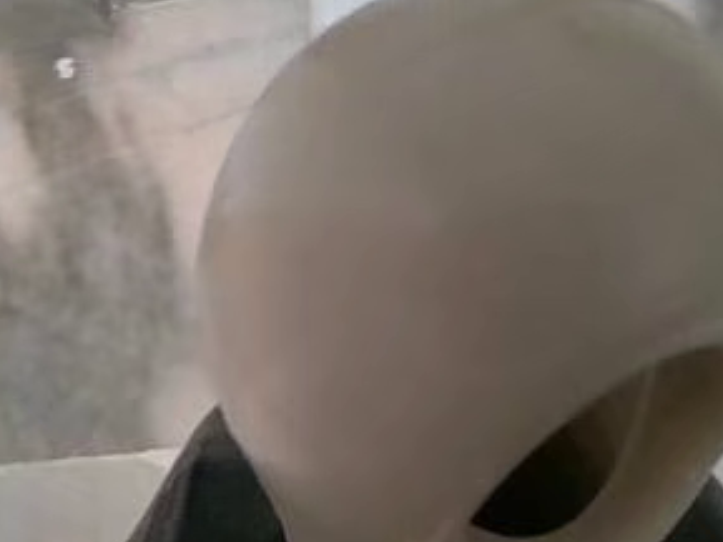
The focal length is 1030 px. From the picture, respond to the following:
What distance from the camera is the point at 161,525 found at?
67mm

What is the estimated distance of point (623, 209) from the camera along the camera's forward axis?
57mm

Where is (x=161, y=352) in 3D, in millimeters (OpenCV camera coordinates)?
(-138, 56, 702)

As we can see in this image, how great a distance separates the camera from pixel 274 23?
0.720m

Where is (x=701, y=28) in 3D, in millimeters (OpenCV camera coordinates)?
(220, -156, 677)

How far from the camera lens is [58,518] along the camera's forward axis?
698mm

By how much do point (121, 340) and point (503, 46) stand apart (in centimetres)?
67.4

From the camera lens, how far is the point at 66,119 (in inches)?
28.93

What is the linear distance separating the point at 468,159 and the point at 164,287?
2.187 feet

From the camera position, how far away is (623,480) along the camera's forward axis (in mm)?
60

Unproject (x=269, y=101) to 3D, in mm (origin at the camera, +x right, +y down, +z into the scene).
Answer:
(-6, -11, 64)

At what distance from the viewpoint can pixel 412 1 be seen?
65 mm

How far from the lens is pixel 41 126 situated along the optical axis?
2.419 ft

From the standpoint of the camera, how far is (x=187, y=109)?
722 millimetres
